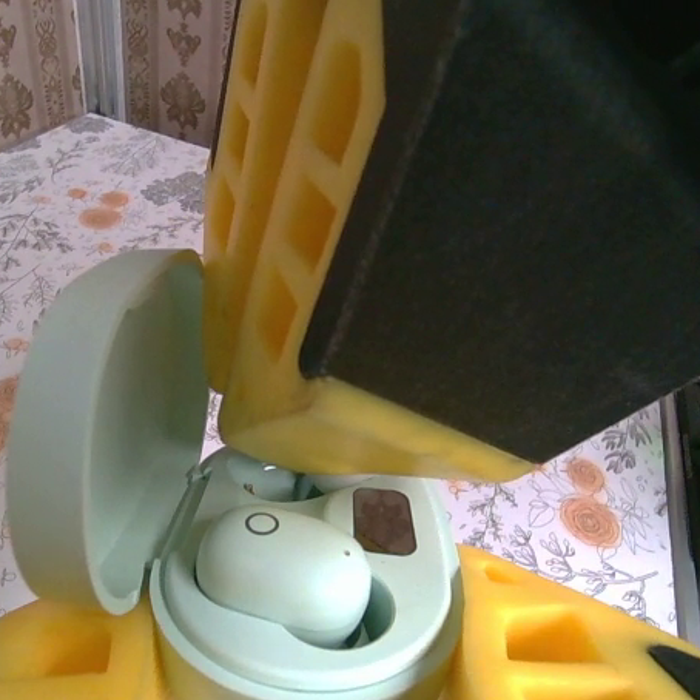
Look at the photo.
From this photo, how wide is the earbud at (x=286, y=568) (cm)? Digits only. 1.3
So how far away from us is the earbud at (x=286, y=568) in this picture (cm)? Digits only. 6.7
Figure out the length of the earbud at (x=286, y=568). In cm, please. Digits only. 2.0
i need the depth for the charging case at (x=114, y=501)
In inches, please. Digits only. 2.9
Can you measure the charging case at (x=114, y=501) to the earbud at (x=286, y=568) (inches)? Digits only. 0.9
